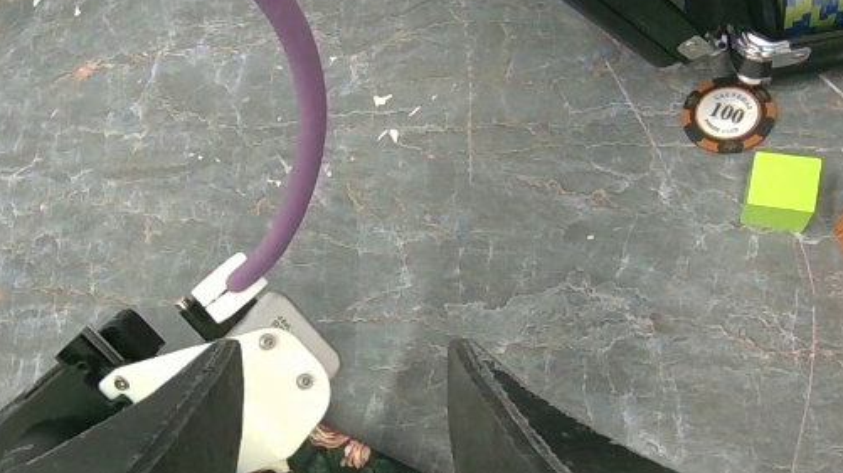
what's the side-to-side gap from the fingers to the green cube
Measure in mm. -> right by 182
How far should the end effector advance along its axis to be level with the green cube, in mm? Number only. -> 137
